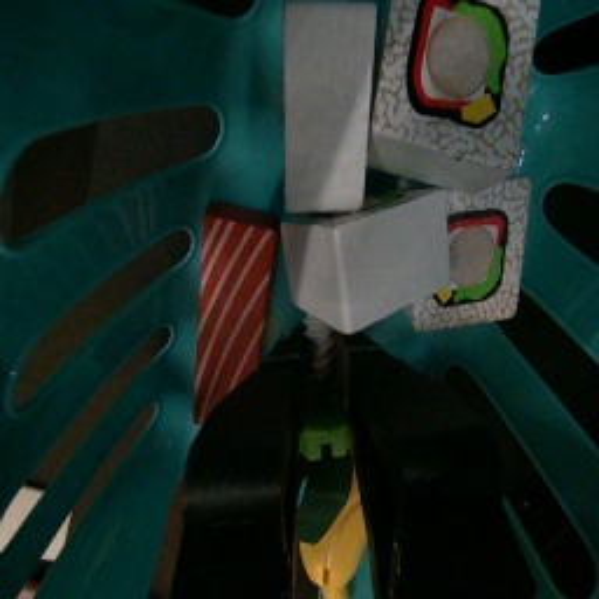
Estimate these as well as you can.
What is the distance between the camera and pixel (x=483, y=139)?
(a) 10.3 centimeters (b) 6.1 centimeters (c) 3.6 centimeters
a
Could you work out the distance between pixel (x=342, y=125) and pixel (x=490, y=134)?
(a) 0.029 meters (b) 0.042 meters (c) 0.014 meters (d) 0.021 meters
b
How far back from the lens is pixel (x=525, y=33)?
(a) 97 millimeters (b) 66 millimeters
a
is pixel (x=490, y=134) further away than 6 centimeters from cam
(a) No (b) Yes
b
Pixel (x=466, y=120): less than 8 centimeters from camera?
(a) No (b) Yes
a
